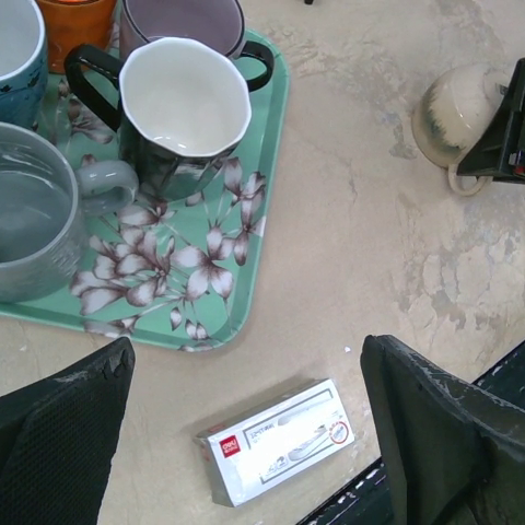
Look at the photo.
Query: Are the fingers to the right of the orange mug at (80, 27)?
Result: Yes
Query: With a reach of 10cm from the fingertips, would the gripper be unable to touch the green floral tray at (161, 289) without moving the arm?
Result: Yes
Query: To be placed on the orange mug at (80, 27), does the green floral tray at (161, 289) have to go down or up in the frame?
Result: Up
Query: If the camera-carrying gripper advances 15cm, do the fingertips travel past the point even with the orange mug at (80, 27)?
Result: No
